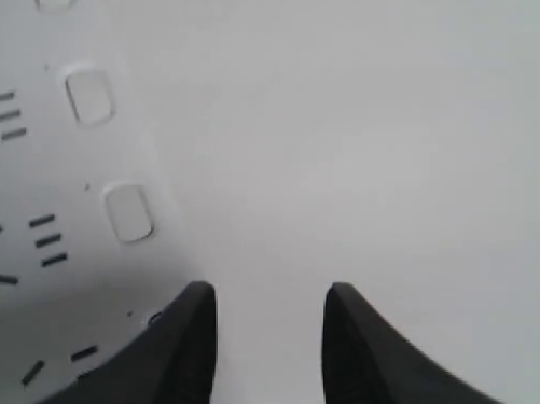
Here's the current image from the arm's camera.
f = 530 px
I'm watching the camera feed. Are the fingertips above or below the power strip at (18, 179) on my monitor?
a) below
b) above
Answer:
a
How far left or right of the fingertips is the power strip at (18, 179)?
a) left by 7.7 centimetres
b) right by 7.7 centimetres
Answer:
a
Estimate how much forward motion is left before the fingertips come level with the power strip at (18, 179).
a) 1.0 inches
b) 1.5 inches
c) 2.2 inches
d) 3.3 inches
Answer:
c
